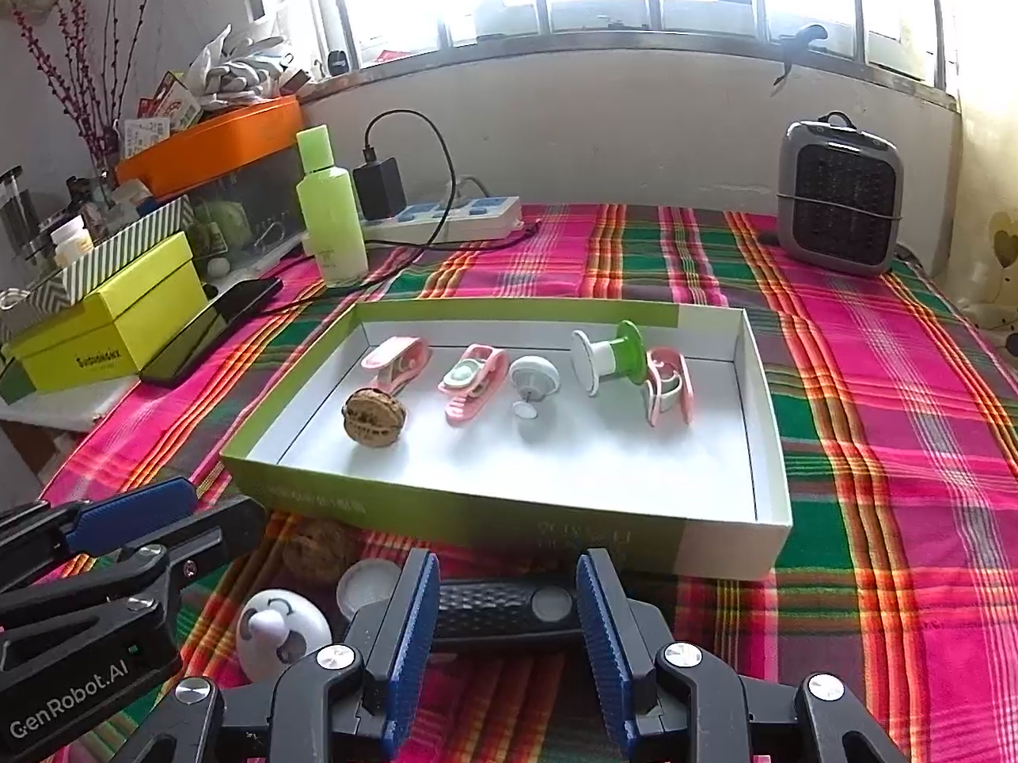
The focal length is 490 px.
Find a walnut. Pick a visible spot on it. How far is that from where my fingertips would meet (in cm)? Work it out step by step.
Where the fingertips would meet: at (506, 576), depth ≈ 12.9 cm
Walnut: at (372, 415), depth ≈ 23.3 cm
Forward = object depth − fingertip depth = 23.3 − 12.9 = 10.4 cm
Right of the fingertips ≈ -6.5 cm
Down from the fingertips ≈ -4.9 cm
Straight-line distance = √(forward² + right² + down²) = √(10.4² + (-6.5)² + (-4.9)²) = 13.2 cm
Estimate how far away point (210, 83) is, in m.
0.403
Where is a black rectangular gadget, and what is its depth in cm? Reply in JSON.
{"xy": [245, 297], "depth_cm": 41.6}
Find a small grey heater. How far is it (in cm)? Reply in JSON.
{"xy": [838, 172], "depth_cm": 28.8}
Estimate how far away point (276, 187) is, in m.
0.577
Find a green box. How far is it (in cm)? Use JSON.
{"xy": [680, 498], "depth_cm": 19.7}
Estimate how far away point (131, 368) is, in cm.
38.6
